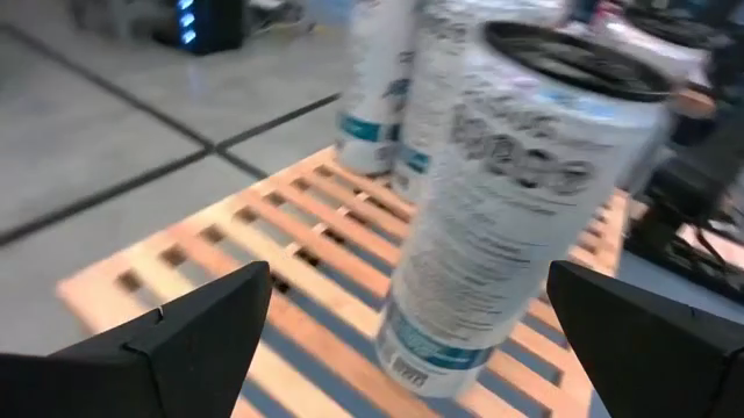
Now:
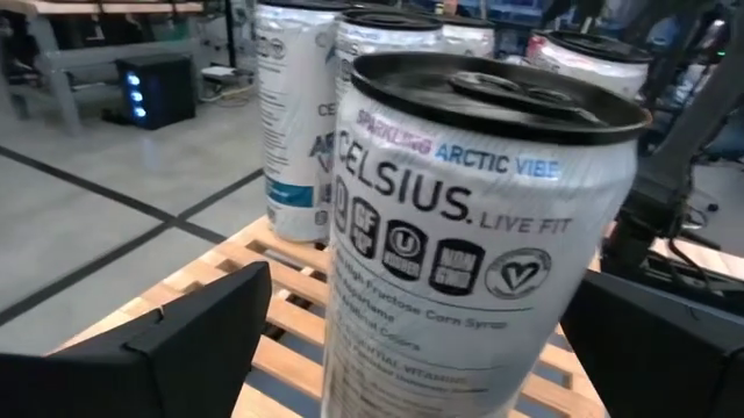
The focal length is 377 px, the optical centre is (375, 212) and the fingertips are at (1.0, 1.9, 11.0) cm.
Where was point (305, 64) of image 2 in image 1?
[391, 14]
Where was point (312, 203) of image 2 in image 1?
[377, 139]
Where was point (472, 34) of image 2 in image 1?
[549, 2]
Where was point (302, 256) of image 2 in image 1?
[361, 183]
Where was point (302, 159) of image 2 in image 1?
[376, 99]
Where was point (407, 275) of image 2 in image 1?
[499, 173]
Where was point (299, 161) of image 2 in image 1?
[373, 101]
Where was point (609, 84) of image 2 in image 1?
[663, 63]
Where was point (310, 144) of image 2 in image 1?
[385, 87]
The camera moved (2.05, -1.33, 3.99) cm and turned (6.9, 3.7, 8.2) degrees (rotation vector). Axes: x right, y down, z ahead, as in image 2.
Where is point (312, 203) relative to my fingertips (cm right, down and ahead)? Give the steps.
Same point in image 1: (377, 139)
Lens distortion: small
Without the rotation = (377, 139) rotated by (-6.9, -3.7, -8.2) degrees = (346, 187)
Shift in x = 346 − 312 = 34 px
Pixels from centre = 346 − 375 = -29 px
Depth = (focal length × move right − pixels from centre × move ahead) / shift = (377 × 2.05 − (-29) × 3.99) / 34 = (772.85 − (-115.71)) / 34 = 888.56 / 34 = 26.1 cm
Right of the camera = (x − centre x) × depth / focal length = (312 − 375) × 26.1 / 377 = -4.4 cm
Down from the camera = (y − centre y) × depth / focal length = (203 − 212) × 26.1 / 377 = -0.6 cm
From the fingertips = (right, down, depth) − fingertips = (-4.4, -0.6, 26.1) − (1.0, 1.9, 11.0) = (-5.4, -2.5, 15.1) cm
Is that point where the fingertips would close? no
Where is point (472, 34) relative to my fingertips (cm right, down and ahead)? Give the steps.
Same point in image 1: (549, 2)
Lens distortion: small, but the point shifts too little to triangulate reliably
Depth ≈ 21.8 cm
Right of the camera = (x − centre x) × depth / focal length = (472 − 375) × 21.8 / 377 = 5.6 cm
Down from the camera = (y − centre y) × depth / focal length = (34 − 212) × 21.8 / 377 = -10.3 cm
From the fingertips = (right, down, depth) − fingertips = (5.6, -10.3, 21.8) − (1.0, 1.9, 11.0) = (4.6, -12.2, 10.8) cm
Is that point where the fingertips would close? no
